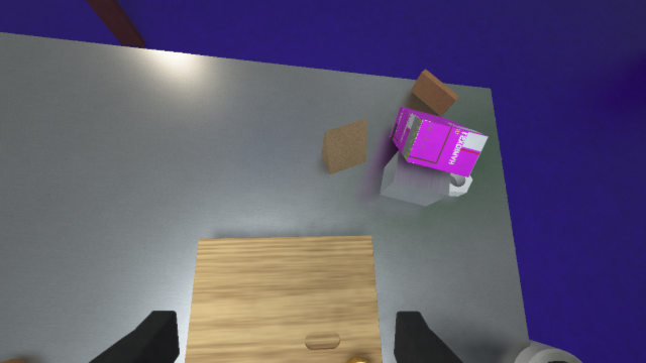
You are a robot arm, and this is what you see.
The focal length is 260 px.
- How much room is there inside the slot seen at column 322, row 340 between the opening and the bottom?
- roughly 0.005 m
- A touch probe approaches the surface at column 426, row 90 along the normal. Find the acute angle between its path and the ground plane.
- roughly 0°
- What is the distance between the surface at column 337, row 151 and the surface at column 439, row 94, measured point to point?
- roughly 0.177 m
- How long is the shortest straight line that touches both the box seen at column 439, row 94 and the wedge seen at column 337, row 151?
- roughly 0.129 m
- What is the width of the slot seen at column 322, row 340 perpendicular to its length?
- roughly 0.016 m
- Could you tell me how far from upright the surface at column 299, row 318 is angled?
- roughly 90°
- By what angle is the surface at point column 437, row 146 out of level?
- roughly 41°
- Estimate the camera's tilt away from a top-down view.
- roughly 18°
